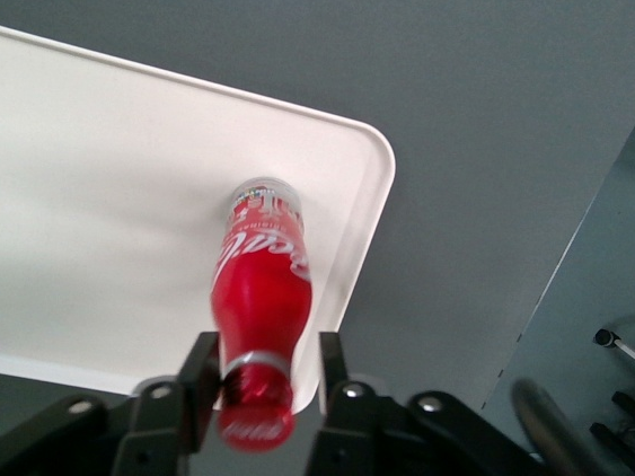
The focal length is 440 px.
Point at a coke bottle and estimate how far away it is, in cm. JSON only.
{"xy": [262, 278], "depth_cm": 18.6}
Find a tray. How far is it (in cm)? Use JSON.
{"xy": [60, 160], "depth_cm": 29.3}
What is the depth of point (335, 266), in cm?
33.4
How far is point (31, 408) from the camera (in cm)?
36.2
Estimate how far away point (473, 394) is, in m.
0.388
